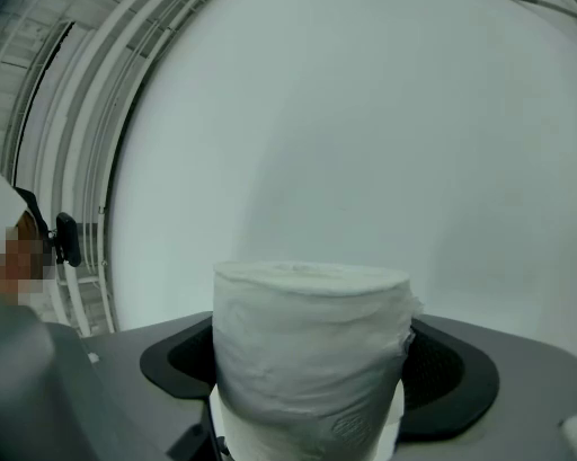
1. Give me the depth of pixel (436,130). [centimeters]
Pixel (436,130) sits about 12 cm away.
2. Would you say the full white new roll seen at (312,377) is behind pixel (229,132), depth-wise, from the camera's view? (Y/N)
N
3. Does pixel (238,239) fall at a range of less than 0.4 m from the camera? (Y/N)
Y
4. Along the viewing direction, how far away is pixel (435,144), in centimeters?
Its depth is about 13 cm.
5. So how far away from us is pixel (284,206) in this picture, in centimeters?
Its depth is about 21 cm.
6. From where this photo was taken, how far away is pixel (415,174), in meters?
0.14 m from the camera.
